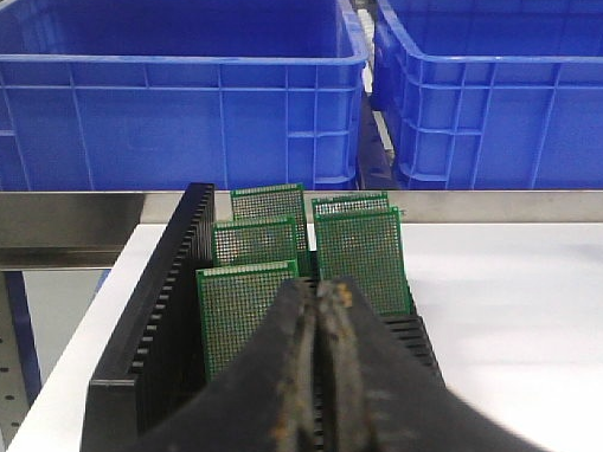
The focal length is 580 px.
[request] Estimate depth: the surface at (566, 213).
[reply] 62.8 centimeters
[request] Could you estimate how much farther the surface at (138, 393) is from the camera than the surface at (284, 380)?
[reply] 18.6 centimeters
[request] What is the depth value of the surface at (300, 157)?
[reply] 60.0 centimeters
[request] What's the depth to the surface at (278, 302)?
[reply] 11.2 centimeters
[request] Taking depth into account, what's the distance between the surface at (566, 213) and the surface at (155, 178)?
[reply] 44.2 centimeters
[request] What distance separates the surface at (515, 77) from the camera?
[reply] 55.3 centimeters
